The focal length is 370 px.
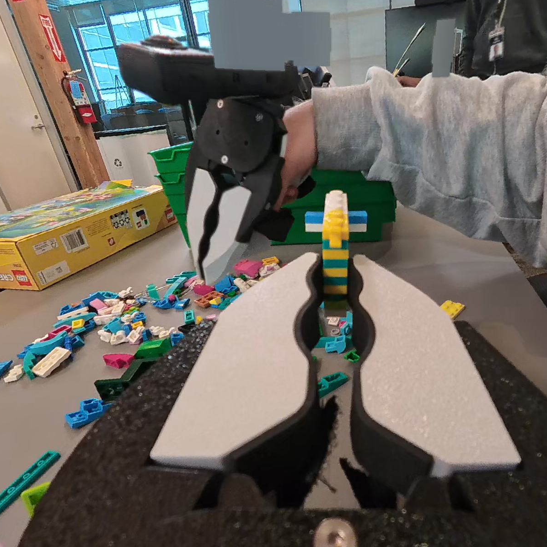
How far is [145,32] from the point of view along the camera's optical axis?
5329 mm

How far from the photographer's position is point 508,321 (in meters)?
0.26

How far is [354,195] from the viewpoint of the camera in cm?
43.1

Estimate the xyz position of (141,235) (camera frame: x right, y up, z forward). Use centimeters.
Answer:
(-19.3, 5.5, 60.8)

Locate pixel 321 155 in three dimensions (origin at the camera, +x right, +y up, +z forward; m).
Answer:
(0.046, 0.104, 0.328)

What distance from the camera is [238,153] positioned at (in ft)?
0.94

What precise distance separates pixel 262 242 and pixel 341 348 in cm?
11.9

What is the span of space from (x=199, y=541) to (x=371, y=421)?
1.33 inches

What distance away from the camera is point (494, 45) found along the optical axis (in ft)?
3.74

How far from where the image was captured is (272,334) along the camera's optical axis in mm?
91

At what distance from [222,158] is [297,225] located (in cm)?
19.1

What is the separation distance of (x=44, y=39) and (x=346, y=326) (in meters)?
3.80

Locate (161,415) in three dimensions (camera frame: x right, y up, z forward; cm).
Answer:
(-2.0, -2.7, 7.4)

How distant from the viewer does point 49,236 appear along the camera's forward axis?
0.48 meters

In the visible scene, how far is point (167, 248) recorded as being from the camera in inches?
21.64

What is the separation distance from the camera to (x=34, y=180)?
4.62 meters
